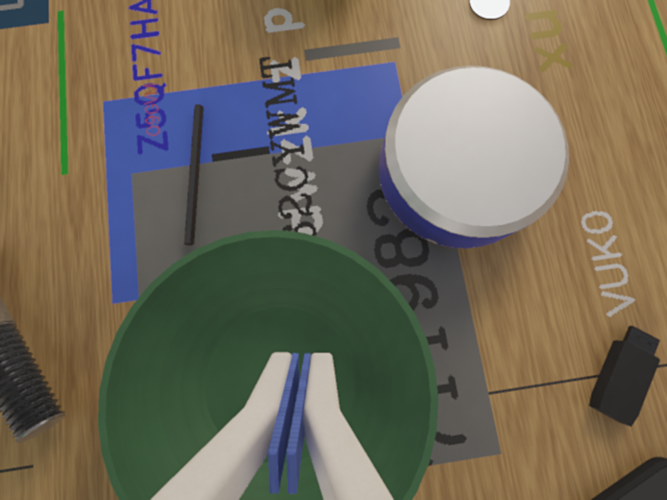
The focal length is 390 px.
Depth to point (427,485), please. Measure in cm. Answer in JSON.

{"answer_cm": 18.3}

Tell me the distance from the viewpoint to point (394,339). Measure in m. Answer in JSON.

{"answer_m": 0.173}

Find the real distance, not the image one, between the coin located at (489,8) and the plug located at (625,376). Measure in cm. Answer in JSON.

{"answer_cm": 21.0}

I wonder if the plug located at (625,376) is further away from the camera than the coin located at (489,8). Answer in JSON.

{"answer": false}

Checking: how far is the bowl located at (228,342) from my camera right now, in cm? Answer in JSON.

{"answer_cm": 19.1}

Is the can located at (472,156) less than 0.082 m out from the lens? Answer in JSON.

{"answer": false}

